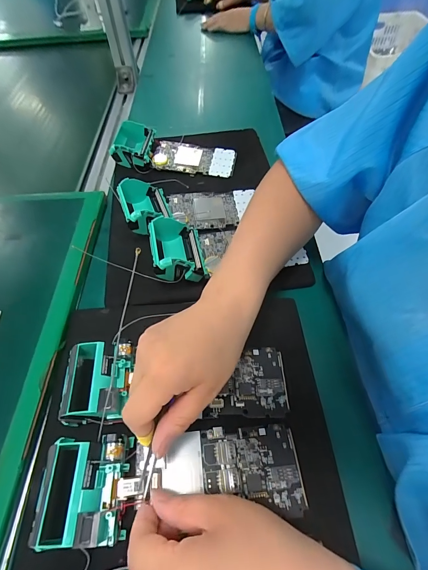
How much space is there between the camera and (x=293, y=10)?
625 millimetres

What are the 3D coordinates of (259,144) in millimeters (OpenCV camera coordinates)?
(76, -241, 509)

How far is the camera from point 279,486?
22.6 centimetres

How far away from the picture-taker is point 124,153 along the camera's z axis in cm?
44.7

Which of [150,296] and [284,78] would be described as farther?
[284,78]

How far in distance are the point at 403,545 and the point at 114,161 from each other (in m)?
0.55

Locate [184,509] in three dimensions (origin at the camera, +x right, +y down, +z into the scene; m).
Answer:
(-0.019, 0.146, 0.185)

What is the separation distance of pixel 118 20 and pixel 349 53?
569mm

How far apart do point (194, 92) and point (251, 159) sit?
0.50m

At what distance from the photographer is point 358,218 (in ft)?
1.06

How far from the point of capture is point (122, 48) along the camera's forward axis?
61.5cm

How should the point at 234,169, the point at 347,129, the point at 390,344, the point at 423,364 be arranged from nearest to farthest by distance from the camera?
the point at 423,364 → the point at 390,344 → the point at 347,129 → the point at 234,169

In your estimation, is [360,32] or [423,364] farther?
[360,32]

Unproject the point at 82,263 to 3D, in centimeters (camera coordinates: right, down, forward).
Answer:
(-16.1, -2.6, 35.6)

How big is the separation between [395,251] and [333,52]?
0.78 m

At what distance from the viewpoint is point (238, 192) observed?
42.3 centimetres

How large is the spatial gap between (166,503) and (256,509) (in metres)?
0.06

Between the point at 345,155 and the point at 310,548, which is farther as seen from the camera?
the point at 345,155

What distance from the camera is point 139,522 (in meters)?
0.19

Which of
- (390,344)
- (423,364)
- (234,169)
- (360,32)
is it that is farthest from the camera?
(360,32)

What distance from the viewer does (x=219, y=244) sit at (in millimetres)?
365

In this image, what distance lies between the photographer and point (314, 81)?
0.80 m

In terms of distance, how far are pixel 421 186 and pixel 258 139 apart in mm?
349
